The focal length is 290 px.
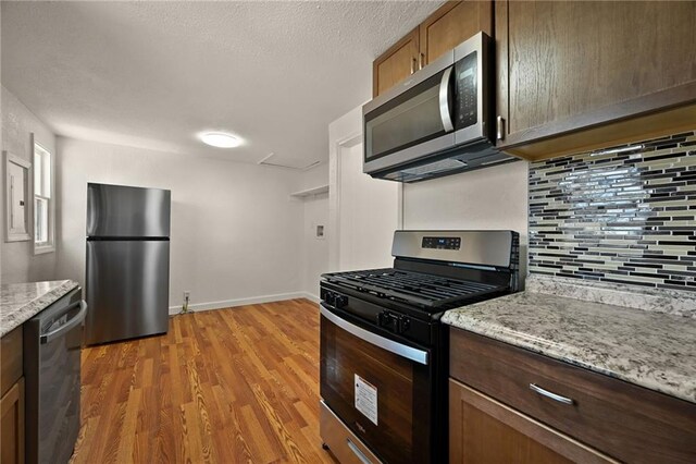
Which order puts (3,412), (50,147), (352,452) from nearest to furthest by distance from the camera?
(3,412) → (352,452) → (50,147)

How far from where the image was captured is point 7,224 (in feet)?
7.05

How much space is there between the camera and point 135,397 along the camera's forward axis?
204cm

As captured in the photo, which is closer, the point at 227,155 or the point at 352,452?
the point at 352,452

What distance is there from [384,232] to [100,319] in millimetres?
3084

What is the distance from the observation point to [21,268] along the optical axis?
2430 millimetres

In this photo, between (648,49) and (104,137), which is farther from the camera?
(104,137)

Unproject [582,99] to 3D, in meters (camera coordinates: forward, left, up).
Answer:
(0.87, -0.71, 0.40)

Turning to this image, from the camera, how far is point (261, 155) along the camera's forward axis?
4.03 meters

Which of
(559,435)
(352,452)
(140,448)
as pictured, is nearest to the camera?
(559,435)

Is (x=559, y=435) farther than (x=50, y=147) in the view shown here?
No

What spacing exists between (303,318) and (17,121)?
3328mm

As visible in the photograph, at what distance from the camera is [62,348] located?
4.11 feet

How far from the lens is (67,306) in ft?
4.23

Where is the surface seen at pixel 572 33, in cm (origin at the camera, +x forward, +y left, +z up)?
(89, -69, 61)

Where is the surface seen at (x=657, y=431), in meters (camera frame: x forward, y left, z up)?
(0.55, -0.59, -0.38)

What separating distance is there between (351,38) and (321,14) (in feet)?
0.76

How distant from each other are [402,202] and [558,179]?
864 millimetres

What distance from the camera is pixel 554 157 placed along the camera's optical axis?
47.8 inches

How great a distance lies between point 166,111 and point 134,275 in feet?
5.95

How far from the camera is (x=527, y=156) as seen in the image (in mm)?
1225

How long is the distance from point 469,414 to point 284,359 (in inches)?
83.3

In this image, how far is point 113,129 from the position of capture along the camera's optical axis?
3.02 meters
